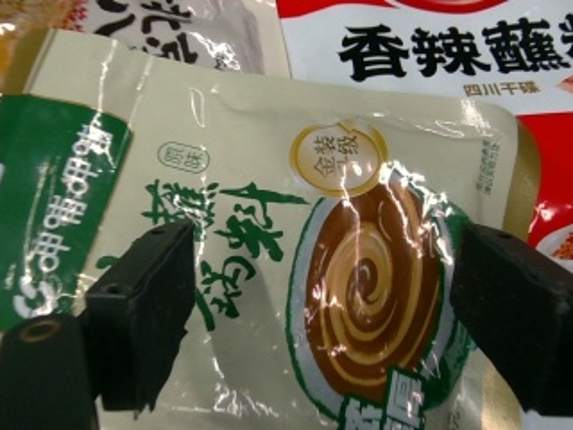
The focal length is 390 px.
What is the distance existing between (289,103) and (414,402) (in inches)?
3.99

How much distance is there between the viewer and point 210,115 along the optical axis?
136mm

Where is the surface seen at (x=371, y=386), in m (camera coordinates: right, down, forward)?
(0.023, 0.046, 0.103)

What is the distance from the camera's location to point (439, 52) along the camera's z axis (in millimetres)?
146

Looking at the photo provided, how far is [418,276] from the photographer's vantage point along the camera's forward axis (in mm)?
107

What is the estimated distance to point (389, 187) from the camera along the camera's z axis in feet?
0.387

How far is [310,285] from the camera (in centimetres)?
11.1

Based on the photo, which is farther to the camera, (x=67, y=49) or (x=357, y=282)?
(x=67, y=49)

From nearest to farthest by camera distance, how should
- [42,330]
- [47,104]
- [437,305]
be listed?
[42,330] < [437,305] < [47,104]

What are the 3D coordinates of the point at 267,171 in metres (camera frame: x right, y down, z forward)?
(-0.006, -0.014, 0.125)

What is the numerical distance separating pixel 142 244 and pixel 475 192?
0.097 meters

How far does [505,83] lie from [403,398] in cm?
11.3

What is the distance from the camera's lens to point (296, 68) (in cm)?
15.0

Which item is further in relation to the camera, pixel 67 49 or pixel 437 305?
pixel 67 49

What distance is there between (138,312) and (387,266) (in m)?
0.071

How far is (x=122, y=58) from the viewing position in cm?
13.8

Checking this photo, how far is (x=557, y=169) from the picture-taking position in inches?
4.89

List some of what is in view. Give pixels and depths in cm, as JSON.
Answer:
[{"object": "red packet", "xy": [532, 54], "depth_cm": 14.6}]
